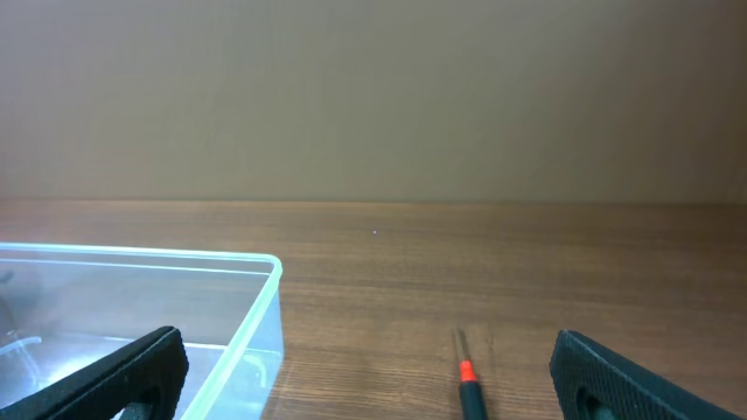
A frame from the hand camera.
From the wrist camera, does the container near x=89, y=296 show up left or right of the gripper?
Left.
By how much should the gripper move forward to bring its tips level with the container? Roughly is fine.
~22 centimeters.
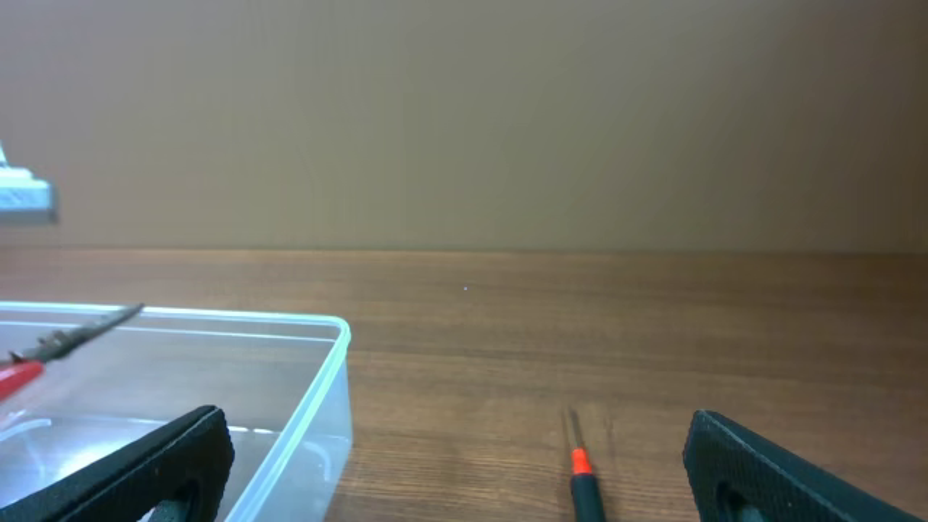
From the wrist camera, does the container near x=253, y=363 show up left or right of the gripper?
Left.
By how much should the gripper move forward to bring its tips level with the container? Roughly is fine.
~21 centimeters.
